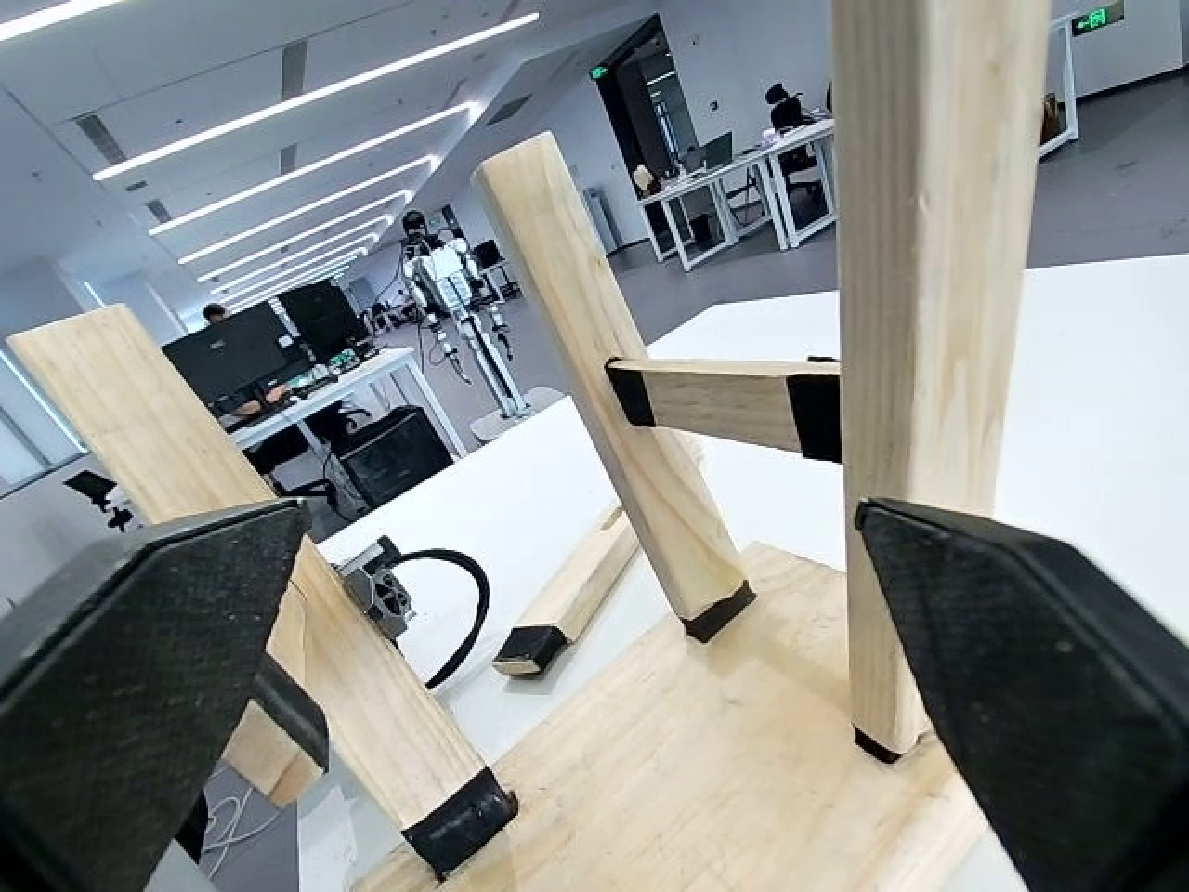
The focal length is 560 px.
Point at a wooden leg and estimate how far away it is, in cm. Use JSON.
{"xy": [534, 205], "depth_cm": 22.5}
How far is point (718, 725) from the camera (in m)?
0.225
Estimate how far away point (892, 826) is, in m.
0.166
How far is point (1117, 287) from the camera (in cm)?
40.4
